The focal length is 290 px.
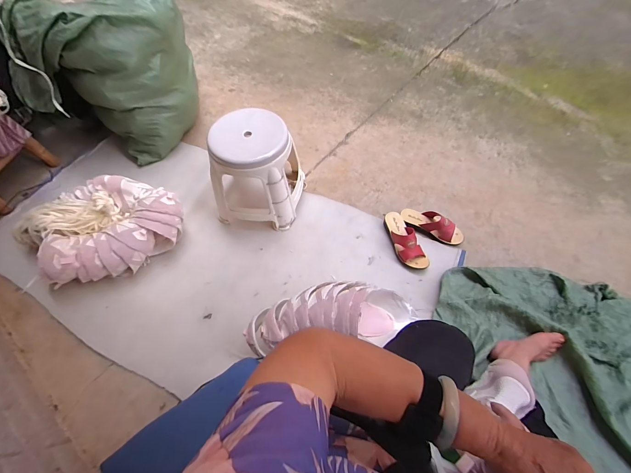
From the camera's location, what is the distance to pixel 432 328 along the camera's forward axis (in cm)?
57.2

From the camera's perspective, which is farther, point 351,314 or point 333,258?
point 333,258

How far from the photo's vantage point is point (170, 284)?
3.162 feet

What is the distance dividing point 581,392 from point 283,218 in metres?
1.030

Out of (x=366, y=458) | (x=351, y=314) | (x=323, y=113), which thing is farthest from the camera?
(x=323, y=113)

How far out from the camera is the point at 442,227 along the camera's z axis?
41.32 inches

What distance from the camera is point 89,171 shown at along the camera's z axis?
1208 mm

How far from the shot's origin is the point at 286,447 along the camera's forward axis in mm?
189

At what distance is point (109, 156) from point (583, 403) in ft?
6.109

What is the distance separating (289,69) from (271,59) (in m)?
0.132

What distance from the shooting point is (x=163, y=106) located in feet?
3.687

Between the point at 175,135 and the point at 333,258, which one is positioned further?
the point at 175,135

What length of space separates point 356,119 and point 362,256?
74.9 cm

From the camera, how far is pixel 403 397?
285 mm

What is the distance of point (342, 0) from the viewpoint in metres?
2.101

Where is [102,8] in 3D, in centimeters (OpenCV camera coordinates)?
(-68.3, -73.2, 93.1)

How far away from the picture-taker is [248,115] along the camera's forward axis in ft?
3.019

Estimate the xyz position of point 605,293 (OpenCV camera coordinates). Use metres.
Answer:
(1.028, 0.202, 1.029)

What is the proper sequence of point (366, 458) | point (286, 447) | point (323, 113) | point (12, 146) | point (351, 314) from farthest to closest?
point (323, 113), point (12, 146), point (351, 314), point (366, 458), point (286, 447)

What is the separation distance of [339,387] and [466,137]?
1.452 m

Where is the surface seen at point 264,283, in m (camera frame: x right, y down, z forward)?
(-0.170, 0.158, 0.969)

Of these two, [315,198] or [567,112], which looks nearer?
[315,198]

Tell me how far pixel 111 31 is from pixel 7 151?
584mm
